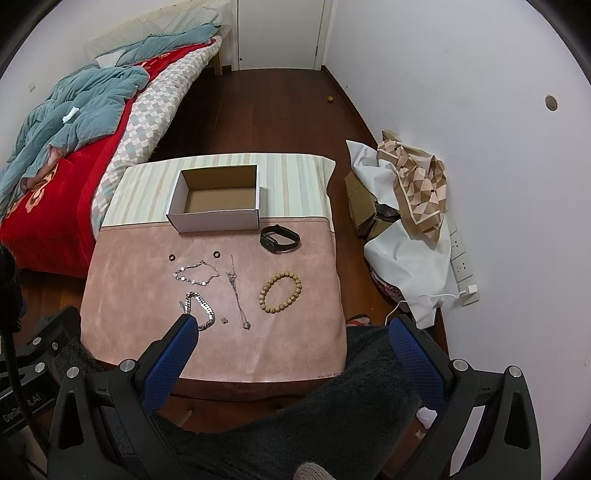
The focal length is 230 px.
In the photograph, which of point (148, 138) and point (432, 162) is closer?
point (148, 138)

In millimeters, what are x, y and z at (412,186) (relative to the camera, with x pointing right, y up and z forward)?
(471, 258, 793)

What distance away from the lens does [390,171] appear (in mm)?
870

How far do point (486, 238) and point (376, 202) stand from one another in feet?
1.49

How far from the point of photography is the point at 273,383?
1.131ft

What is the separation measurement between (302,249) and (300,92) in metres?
1.76

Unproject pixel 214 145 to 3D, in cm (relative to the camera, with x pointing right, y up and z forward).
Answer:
(-48.3, 63.9, 121.5)

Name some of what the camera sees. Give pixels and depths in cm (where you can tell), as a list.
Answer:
- wooden bead bracelet (280, 292)
- heavy silver chain bracelet (200, 308)
- power strip (462, 262): 67.5 cm
- thin silver bracelet (197, 274)
- empty white cardboard box (214, 222): 42.8 cm
- fine necklace (232, 280)

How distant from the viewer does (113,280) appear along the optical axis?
387 millimetres

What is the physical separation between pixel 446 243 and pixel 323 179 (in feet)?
1.78

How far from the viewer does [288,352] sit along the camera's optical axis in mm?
373

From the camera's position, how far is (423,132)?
30.69 inches

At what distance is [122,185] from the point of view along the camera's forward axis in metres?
0.49

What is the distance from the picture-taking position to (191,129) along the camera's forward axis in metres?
1.28

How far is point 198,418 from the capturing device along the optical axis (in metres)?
0.65

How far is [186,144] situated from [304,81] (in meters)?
1.32

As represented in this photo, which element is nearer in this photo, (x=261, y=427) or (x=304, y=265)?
(x=261, y=427)

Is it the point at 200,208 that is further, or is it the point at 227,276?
the point at 200,208
